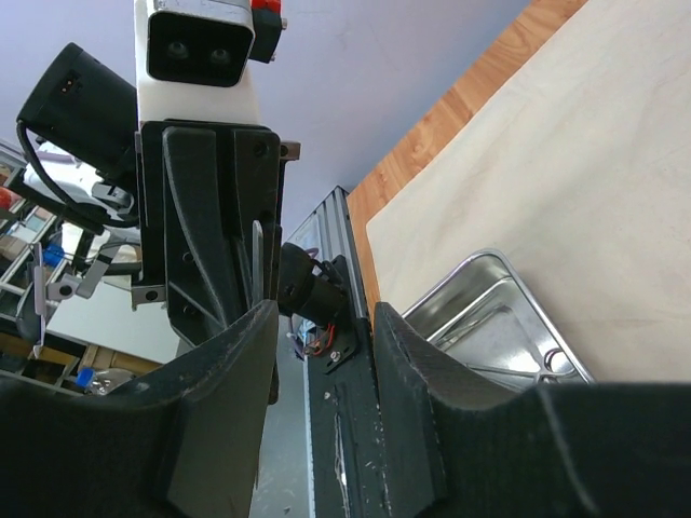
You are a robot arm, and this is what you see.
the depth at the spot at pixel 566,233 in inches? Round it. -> The camera is 15 inches from the spot at pixel 566,233.
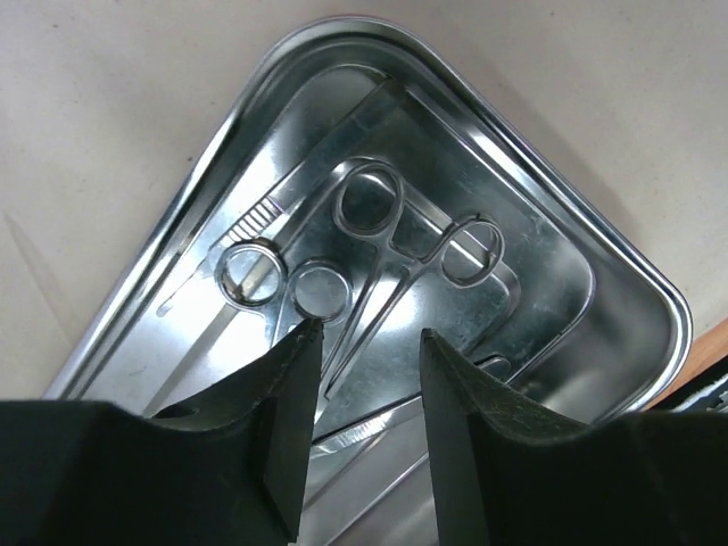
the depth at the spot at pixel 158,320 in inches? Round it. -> The camera is 7 inches from the spot at pixel 158,320.
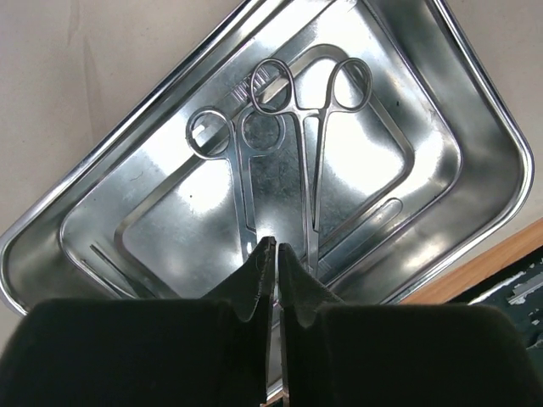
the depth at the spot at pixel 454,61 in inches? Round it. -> The camera is 6 inches from the spot at pixel 454,61.
